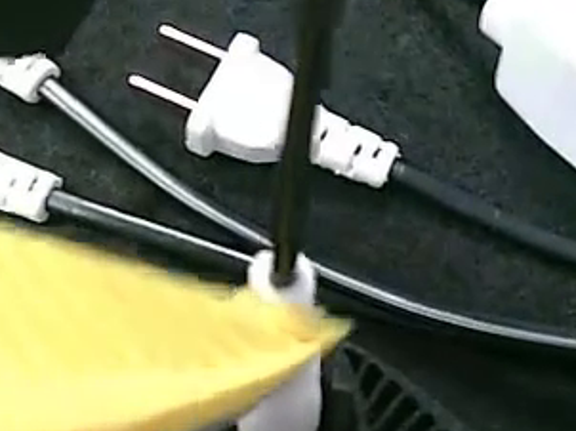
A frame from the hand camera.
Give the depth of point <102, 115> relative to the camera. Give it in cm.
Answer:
17.8
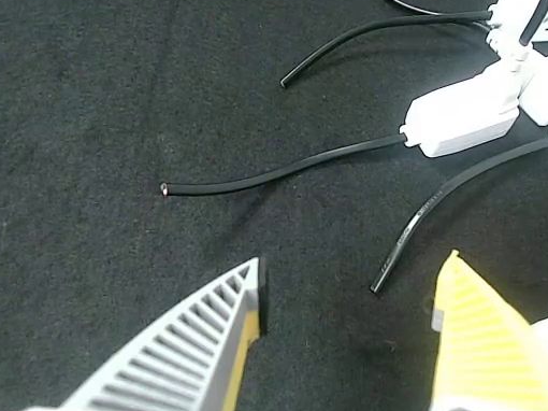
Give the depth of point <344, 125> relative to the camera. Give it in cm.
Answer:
25.0
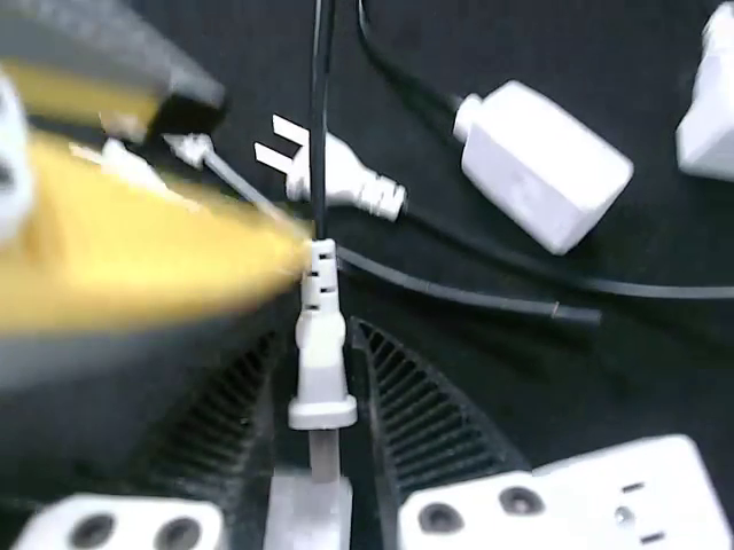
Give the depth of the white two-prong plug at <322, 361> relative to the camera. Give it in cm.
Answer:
11.2
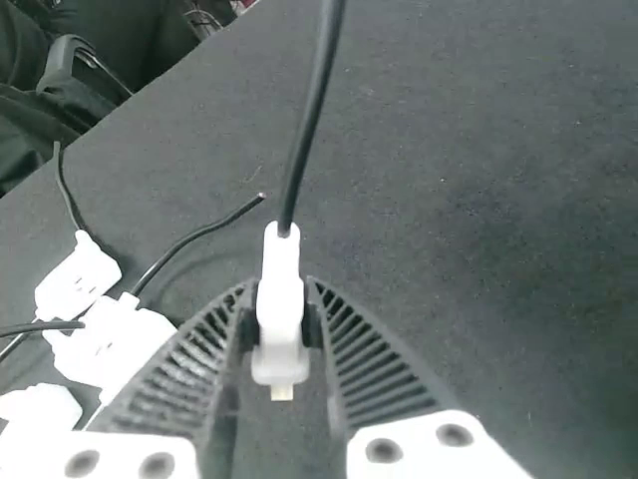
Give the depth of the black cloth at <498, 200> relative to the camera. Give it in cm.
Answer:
22.4
